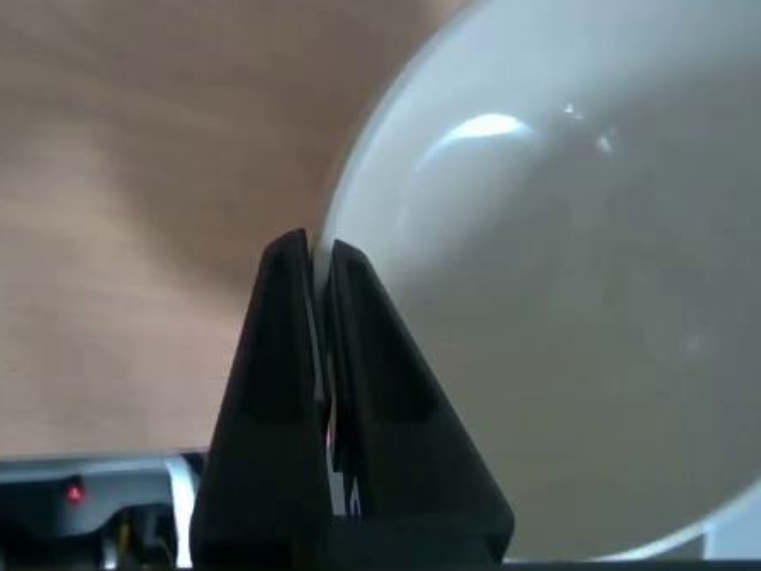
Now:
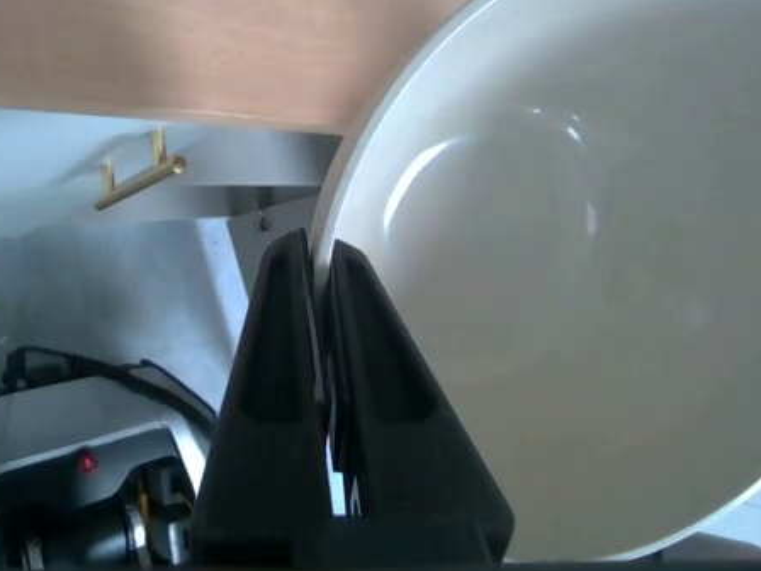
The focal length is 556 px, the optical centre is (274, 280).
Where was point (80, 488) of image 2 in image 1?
[62, 517]
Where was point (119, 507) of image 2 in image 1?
[97, 541]
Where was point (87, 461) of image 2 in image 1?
[75, 491]
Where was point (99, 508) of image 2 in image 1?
[76, 540]
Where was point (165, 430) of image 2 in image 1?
[163, 472]
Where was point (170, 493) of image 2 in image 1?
[153, 535]
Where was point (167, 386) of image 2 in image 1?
hidden
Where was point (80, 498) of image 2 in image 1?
[60, 527]
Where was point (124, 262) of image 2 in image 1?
hidden
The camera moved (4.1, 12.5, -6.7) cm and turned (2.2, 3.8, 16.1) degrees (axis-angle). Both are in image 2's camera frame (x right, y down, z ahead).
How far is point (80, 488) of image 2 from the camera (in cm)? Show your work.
In image 1: (62, 517)
Lens distortion: small
Without the rotation = (62, 517) rotated by (-2.2, -3.8, -16.1) degrees = (96, 606)
Disparity in y = 606 - 488 = 118 px
Pixels from centre = 606 - 280 = 326 px
Depth = (focal length * move down - pixels from centre * move ahead) / disparity = (556 * 12.5 - 326 * (-6.7)) / 118 = (6950 - (-2184.2)) / 118 = 9134.2 / 118 = 77.4 cm
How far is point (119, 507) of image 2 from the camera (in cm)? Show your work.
In image 1: (97, 541)
Lens distortion: small
Without the rotation = (97, 541) rotated by (-2.2, -3.8, -16.1) degrees = (138, 619)
Disparity in y = 619 - 507 = 112 px
Pixels from centre = 619 - 280 = 339 px
Depth = (focal length * move down - pixels from centre * move ahead) / disparity = (556 * 12.5 - 339 * (-6.7)) / 112 = (6950 - (-2271.3)) / 112 = 9221.3 / 112 = 82.3 cm
